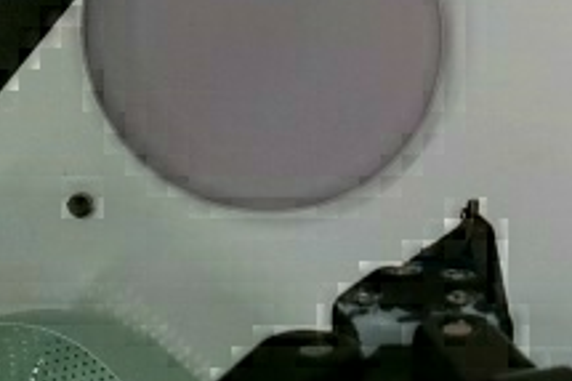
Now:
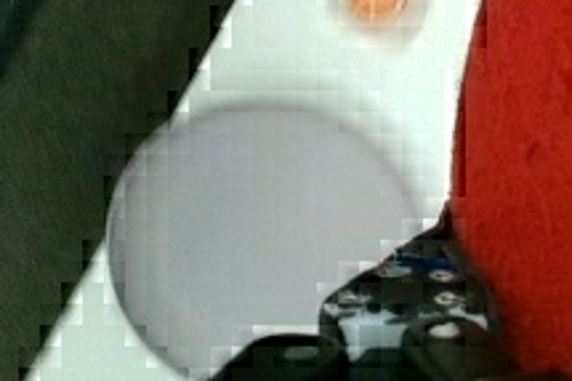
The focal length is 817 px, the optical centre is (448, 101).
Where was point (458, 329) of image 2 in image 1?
on the gripper
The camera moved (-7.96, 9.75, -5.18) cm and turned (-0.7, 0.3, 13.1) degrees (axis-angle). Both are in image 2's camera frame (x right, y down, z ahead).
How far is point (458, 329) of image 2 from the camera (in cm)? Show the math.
In image 1: it moves with the camera, so can't triangulate
Estimated depth ≈ 11.0 cm
